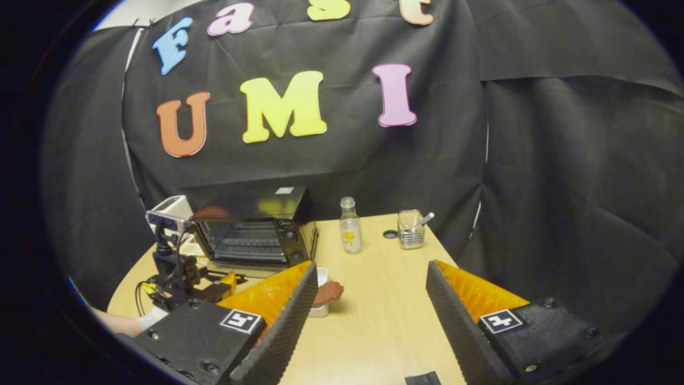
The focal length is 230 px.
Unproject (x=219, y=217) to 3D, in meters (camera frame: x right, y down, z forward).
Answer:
(-0.337, 0.080, 0.536)

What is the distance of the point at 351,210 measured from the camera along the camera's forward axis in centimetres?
60.9

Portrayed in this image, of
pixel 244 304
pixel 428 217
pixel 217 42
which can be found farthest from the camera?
pixel 217 42

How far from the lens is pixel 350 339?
354 mm

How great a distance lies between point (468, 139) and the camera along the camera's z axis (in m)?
0.85

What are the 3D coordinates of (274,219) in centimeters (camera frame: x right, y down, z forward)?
(-16.4, 7.6, 51.9)

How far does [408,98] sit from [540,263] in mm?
936

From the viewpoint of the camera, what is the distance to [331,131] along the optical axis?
0.86m

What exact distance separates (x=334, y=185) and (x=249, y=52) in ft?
2.59

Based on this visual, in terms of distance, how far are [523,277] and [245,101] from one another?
145.0 cm

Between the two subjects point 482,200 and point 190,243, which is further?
point 482,200

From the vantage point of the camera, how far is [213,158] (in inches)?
33.66

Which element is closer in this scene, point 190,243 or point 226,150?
point 190,243

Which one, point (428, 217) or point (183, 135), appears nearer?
point (428, 217)

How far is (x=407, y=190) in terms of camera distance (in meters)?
0.94

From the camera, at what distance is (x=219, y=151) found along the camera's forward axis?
0.85 meters

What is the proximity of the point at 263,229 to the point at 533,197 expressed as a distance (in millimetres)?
972

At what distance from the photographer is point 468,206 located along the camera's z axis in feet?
3.17

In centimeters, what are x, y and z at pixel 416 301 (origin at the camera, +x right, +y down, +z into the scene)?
(16.0, 28.7, 43.0)

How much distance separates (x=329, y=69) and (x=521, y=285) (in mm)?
1327

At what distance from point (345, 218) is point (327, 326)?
1.094 ft

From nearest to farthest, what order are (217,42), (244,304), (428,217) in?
(244,304), (428,217), (217,42)

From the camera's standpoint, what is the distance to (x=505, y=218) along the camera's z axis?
76.5cm
